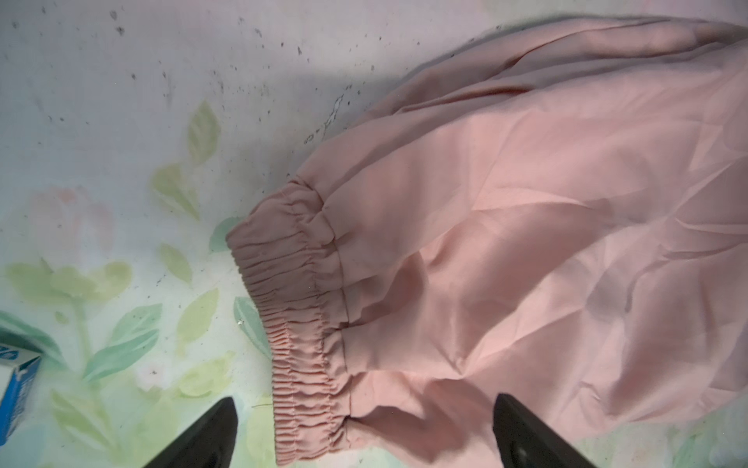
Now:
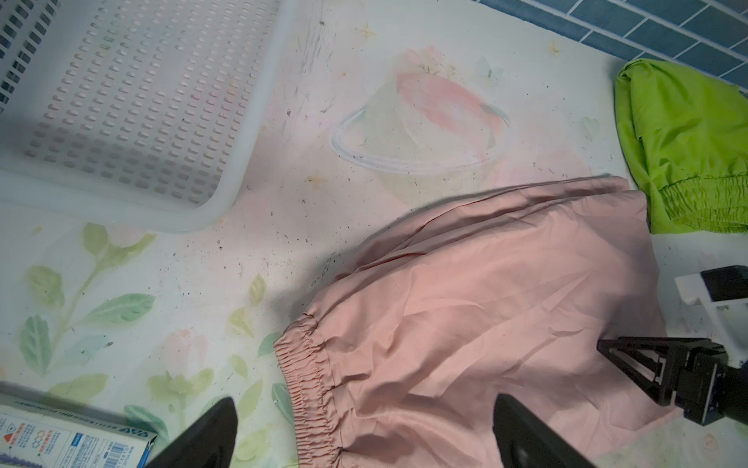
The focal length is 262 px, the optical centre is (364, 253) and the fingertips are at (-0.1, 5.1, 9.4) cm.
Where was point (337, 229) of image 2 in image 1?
[360, 37]
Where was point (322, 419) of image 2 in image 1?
[321, 374]
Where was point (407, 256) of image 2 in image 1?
[499, 94]
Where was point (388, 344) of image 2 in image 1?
[432, 257]
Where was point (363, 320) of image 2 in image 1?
[415, 203]
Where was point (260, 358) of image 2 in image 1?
[213, 255]
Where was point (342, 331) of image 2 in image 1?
[371, 221]
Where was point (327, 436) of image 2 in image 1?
[326, 399]
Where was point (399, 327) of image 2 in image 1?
[454, 230]
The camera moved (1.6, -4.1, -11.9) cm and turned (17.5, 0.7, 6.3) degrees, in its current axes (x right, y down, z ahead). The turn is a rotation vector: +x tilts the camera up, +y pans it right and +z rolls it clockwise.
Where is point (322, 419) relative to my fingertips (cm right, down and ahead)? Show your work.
Same point in image 1: (321, 374)
Lens distortion: small, but non-square pixels can throw off triangulation
Estimated depth ~ 22.5 cm
Right of the camera ~ -3.6 cm
Down from the camera ~ 13.2 cm
Offset = (right, down, depth) - fingertips = (-3.6, 13.2, 22.5) - (-0.1, 5.1, 9.4) = (-3.5, 8.1, 13.1) cm
Between the fingers? no
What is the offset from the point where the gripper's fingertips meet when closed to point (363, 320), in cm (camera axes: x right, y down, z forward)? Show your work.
Same point in image 1: (415, 203)
Lens distortion: small, but non-square pixels can throw off triangulation
Estimated depth ~ 25.0 cm
Right of the camera ~ -0.1 cm
Down from the camera ~ 6.0 cm
Offset = (right, down, depth) - fingertips = (-0.1, 6.0, 25.0) - (-0.1, 5.1, 9.4) = (0.0, 0.9, 15.6) cm
Between the fingers? no
